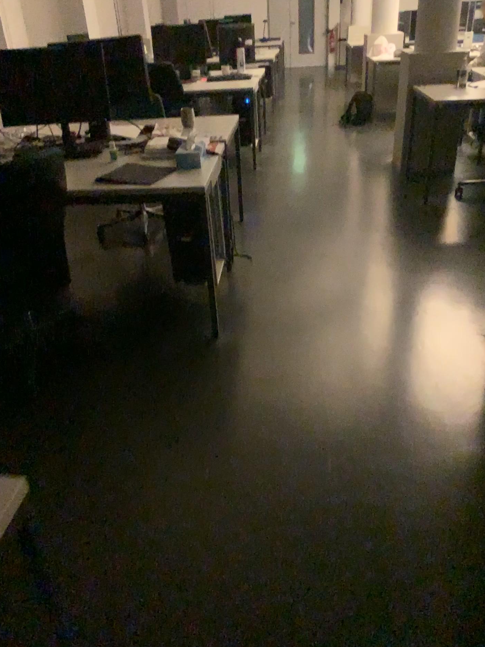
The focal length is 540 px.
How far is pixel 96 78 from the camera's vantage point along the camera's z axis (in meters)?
2.74

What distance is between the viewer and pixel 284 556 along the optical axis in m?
1.56

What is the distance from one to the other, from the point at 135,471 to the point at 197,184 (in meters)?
1.24

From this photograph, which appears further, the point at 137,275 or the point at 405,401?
the point at 137,275

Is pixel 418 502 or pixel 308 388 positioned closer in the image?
pixel 418 502

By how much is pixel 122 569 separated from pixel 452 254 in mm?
2624

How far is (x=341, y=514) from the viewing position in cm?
167

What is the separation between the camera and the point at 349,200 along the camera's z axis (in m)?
4.32

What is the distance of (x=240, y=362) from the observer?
2413 mm

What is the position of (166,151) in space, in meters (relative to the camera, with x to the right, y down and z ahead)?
(-0.39, -0.88, 2.76)

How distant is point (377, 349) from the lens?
2.43m

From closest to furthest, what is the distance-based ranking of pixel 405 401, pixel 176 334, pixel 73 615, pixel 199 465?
pixel 73 615 → pixel 199 465 → pixel 405 401 → pixel 176 334

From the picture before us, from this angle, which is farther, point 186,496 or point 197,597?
point 186,496

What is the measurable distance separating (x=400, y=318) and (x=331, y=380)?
0.62 metres

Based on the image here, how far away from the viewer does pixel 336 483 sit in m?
1.78

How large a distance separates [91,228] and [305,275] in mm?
1802

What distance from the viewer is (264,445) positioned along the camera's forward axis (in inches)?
76.8

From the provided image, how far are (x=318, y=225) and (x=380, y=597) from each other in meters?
2.81

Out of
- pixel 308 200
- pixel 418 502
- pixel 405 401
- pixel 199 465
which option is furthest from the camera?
pixel 308 200

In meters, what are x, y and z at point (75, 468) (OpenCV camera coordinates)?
(-0.58, 0.50, 1.90)

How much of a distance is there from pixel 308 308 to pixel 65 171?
53.8 inches

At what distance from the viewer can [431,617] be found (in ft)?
4.49

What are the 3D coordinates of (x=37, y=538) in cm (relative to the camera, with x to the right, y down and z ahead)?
(-62, 65, 166)
